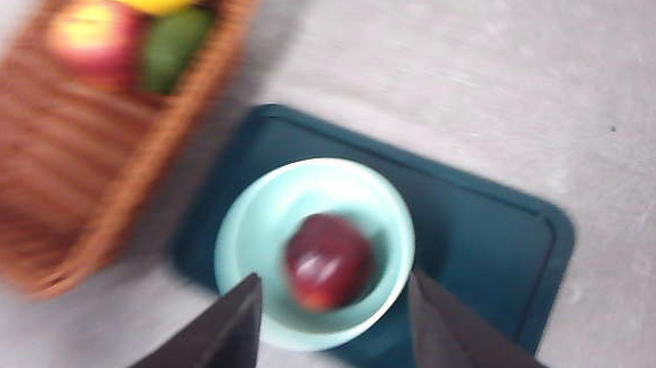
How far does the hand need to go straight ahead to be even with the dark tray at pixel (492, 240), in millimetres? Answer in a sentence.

To be level with the dark tray at pixel (492, 240), the gripper must still advance 209 millimetres.

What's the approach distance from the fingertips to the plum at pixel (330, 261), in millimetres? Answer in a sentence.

Along the gripper's pointing direction, the plum at pixel (330, 261) lies ahead of the fingertips by 168 millimetres.

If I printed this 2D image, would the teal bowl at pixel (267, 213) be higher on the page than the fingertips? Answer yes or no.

Yes.

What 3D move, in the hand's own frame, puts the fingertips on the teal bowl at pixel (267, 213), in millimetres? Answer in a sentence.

The TCP reaches the teal bowl at pixel (267, 213) after a tool-frame translation of 47 millimetres left, 90 millimetres down and 222 millimetres forward.

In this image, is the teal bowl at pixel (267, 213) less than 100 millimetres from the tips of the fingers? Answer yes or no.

No.

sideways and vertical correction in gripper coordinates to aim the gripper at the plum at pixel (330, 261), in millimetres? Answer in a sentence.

To center the plum at pixel (330, 261) on the tool axis, the gripper moves 2 millimetres left and 97 millimetres down.

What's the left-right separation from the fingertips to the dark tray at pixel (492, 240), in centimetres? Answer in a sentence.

To be in line with the dark tray at pixel (492, 240), the fingertips should slide 11.0 centimetres right.

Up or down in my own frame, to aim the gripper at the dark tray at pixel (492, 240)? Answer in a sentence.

For pointing at the dark tray at pixel (492, 240), the required vertical shift in the gripper's own frame is down.

